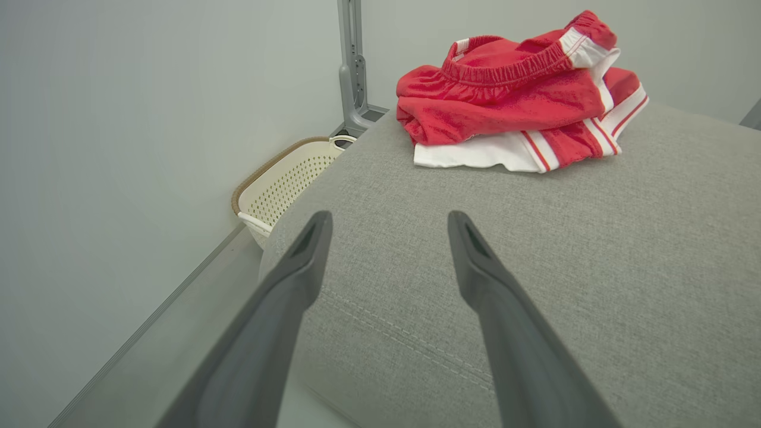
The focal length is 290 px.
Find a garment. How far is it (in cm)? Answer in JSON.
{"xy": [508, 90], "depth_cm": 27.0}
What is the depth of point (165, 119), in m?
0.418
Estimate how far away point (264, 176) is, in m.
0.629
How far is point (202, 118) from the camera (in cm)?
47.3
